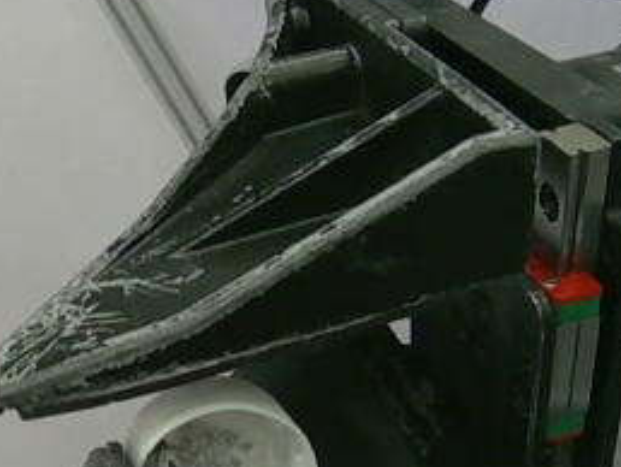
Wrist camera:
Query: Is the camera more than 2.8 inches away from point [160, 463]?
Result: yep
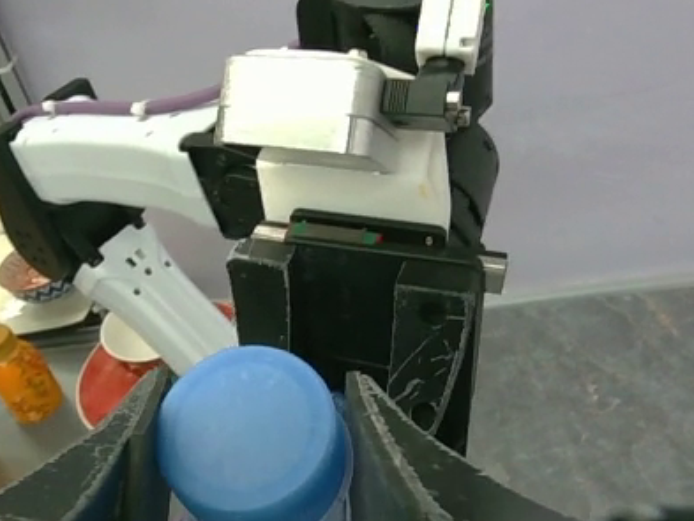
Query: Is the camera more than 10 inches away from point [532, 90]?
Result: yep
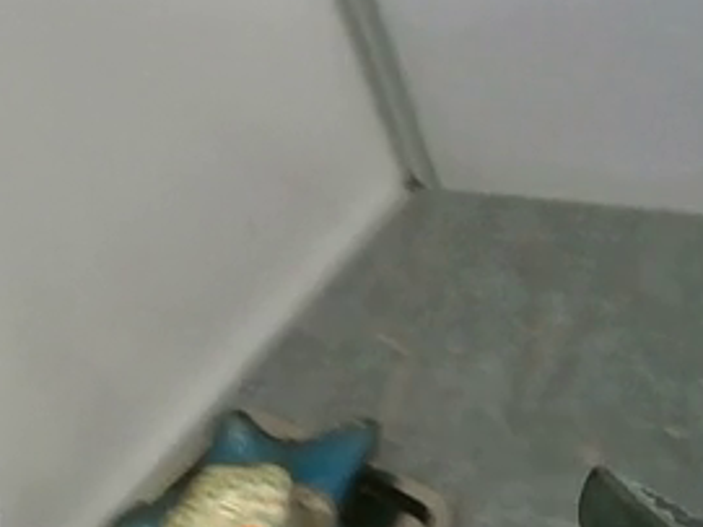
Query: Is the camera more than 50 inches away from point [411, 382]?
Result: nope
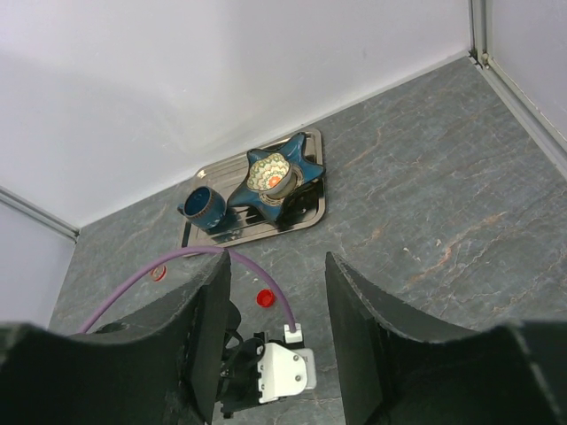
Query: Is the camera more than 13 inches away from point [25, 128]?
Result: yep
